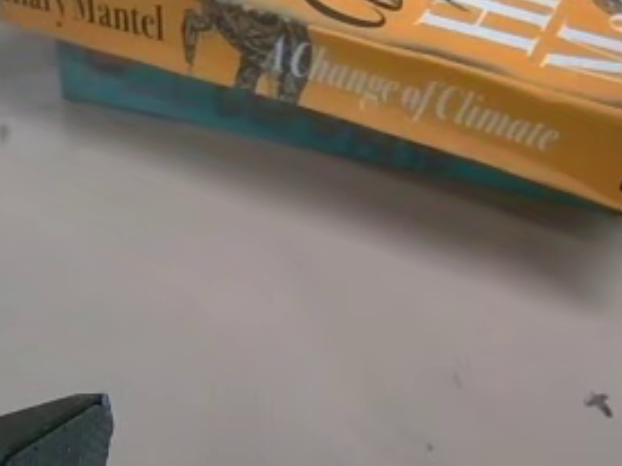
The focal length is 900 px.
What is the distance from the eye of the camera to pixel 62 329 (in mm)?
227

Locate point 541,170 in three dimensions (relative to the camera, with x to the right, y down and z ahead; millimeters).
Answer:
(65, -17, 256)

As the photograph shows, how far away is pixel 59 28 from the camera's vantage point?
292 millimetres

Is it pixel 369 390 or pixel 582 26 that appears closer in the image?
pixel 369 390

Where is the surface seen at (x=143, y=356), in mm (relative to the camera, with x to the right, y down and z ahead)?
(-41, 31, 221)

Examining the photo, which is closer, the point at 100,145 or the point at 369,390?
the point at 369,390

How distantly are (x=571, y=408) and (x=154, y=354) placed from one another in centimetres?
10.5

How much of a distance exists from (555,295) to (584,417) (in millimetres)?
50

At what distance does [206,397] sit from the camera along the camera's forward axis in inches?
8.33

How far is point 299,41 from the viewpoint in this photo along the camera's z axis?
264 millimetres

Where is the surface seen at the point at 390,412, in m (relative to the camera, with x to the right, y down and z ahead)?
(0.019, 0.044, 0.213)

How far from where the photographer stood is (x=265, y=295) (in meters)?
0.25

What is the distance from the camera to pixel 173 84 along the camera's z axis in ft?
1.01

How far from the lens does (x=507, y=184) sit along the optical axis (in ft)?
0.99

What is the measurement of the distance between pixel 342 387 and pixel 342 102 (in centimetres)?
9.1

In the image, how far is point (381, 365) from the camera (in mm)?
228

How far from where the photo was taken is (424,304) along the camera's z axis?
0.823 feet

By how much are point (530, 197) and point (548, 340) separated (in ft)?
0.24

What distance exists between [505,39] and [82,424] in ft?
0.67

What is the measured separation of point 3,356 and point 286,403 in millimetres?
69
